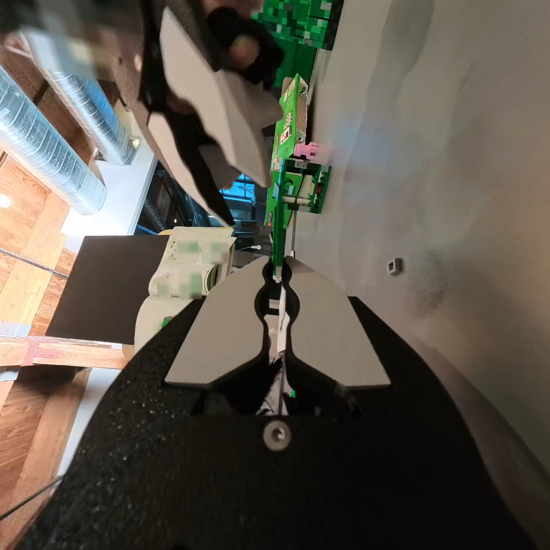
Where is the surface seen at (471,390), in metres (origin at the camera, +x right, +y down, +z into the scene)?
(0.070, 0.041, 0.082)

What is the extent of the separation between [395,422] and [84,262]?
808 millimetres

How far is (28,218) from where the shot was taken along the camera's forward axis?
102.78 inches

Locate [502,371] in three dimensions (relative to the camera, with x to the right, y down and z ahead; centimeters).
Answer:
(7.1, 3.0, 7.3)

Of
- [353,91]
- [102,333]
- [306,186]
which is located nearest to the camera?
[353,91]

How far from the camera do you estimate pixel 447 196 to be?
0.10 meters

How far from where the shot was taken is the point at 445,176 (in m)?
0.11

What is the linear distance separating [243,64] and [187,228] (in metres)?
0.53

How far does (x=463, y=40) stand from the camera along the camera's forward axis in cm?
10.5

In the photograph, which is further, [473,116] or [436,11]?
[436,11]

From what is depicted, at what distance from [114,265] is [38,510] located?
440.1 cm

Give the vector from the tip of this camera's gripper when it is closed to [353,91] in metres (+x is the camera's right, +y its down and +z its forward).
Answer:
(0.085, -0.190, 0.106)

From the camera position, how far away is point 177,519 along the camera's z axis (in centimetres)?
3.9

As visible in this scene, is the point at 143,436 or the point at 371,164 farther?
the point at 371,164

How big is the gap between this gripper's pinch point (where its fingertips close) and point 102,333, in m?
0.61

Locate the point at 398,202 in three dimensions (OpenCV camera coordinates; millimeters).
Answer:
(75, -44, 141)

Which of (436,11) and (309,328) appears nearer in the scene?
(309,328)

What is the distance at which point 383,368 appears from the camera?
0.222 feet

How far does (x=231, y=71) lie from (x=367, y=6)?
0.829ft

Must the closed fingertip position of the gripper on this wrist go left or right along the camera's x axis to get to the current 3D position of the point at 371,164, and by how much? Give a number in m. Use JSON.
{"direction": "right", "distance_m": 0.076}

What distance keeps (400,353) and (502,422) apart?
3.7cm

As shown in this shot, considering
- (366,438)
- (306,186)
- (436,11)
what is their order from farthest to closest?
(306,186)
(436,11)
(366,438)

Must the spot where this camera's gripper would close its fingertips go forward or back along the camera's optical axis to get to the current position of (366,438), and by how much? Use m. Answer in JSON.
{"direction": "back", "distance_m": 0.095}

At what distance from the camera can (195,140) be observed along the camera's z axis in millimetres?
166

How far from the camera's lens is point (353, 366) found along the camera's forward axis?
68 mm

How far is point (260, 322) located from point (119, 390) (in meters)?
0.04

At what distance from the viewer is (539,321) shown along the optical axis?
65 mm
